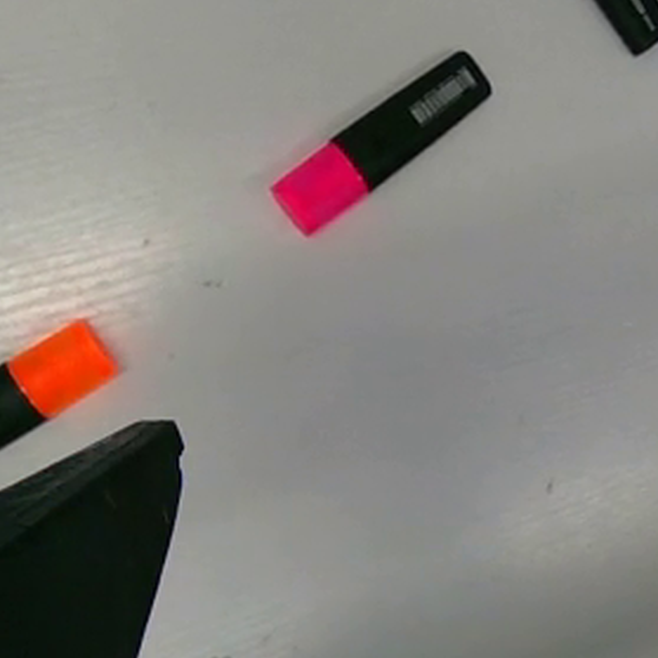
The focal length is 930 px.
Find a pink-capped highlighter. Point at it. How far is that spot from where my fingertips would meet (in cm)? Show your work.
Where the fingertips would meet: pixel (424, 449), depth ≈ 14.9 cm
Pink-capped highlighter: pixel (380, 142), depth ≈ 38.7 cm
Forward = object depth - fingertip depth = 38.7 - 14.9 = 23.8 cm
Right of the fingertips ≈ -2.8 cm
Down from the fingertips ≈ -10.1 cm
Straight-line distance = sqrt(forward^2 + right^2 + down^2) = sqrt(23.8^2 + (-2.8)^2 + (-10.1)^2) = 26.0 cm
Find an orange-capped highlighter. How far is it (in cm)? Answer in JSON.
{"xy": [67, 366], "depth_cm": 35.6}
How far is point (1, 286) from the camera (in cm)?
36.1
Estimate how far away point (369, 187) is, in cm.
38.8
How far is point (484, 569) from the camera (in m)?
0.43
